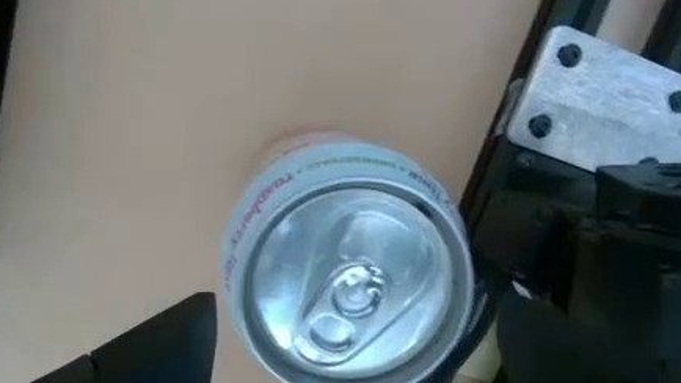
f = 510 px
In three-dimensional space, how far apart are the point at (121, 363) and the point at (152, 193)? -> 6.0 in
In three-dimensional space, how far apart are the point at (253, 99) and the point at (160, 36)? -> 1.7 in
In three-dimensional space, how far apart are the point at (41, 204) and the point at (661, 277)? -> 8.4 in
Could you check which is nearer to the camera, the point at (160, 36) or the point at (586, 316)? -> Looks like the point at (586, 316).
